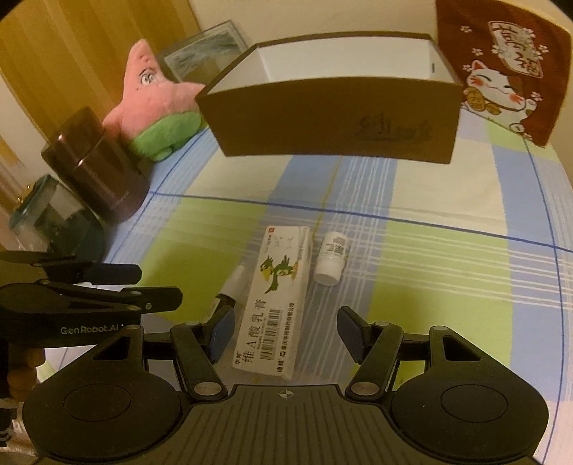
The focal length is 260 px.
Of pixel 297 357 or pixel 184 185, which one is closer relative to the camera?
pixel 297 357

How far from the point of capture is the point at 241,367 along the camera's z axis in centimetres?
17.2

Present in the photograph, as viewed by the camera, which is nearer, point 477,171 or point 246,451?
point 246,451

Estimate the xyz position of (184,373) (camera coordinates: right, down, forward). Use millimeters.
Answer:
(-27, 34, 62)

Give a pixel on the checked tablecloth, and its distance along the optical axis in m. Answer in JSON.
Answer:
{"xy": [430, 286], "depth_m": 0.229}

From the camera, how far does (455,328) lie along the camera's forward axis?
0.654 ft

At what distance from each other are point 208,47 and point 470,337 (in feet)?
2.397

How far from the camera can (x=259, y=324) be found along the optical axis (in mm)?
188

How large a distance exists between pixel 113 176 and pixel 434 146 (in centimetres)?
46.5

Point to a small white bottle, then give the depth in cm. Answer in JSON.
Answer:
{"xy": [331, 259], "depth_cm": 24.2}

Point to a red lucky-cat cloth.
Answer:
(501, 72)

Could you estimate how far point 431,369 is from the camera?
0.198ft

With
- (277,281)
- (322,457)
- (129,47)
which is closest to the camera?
(322,457)

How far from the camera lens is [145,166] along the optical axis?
47.9 centimetres

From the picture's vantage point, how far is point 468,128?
325 mm

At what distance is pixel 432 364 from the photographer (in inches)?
2.47

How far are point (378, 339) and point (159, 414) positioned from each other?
0.069 metres

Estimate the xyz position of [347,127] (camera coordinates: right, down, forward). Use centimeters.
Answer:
(7.6, -14.9, 30.4)

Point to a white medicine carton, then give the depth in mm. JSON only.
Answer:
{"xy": [276, 304], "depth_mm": 195}

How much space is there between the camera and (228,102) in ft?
1.027

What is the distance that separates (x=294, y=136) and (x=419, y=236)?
208mm
